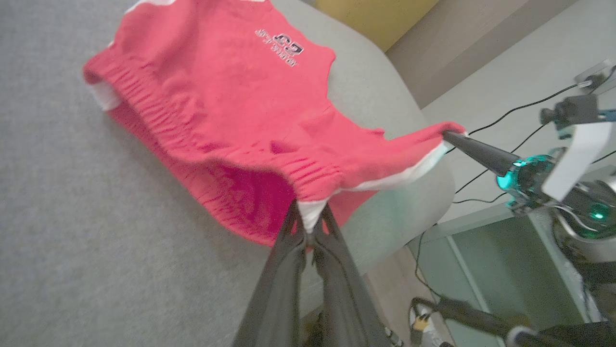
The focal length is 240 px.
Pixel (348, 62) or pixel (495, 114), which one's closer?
pixel (348, 62)

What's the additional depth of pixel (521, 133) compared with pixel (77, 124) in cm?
68.9

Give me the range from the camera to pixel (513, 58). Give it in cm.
83.3

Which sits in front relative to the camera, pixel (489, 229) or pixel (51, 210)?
pixel (51, 210)

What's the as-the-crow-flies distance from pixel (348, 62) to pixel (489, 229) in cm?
72.6

